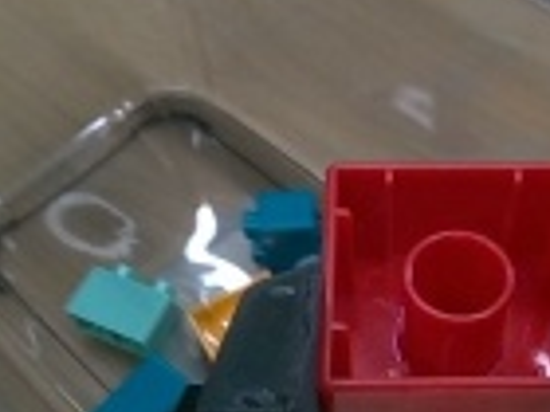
Prompt: Check whether the distance from the camera to pixel (x=9, y=308) exceeds 41 cm.
Response: nope

Prompt: Give me the depth of pixel (x=477, y=68). (in centimetres)
Response: 23.0

Prompt: Determine whether pixel (x=371, y=76) or pixel (x=56, y=288) is closer to the camera.
Response: pixel (x=371, y=76)

Prompt: Depth to pixel (x=108, y=351), please. (in centimetres)
Response: 30.6

